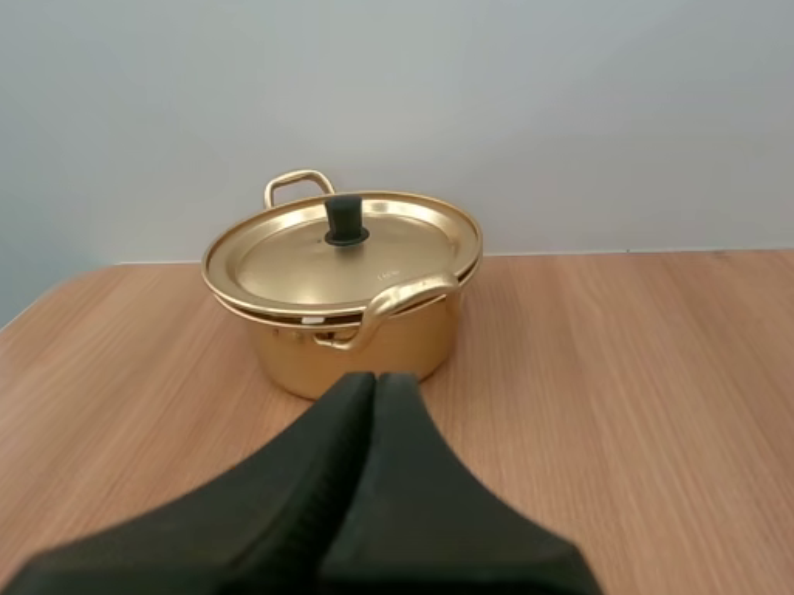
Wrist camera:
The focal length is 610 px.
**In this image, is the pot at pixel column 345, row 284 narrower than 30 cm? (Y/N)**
Y

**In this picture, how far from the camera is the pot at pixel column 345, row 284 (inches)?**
12.7 in

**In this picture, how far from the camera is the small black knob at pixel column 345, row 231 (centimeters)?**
36.5 cm

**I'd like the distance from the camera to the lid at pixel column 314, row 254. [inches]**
14.0 in

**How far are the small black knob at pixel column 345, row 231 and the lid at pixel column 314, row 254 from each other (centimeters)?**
2.4 cm

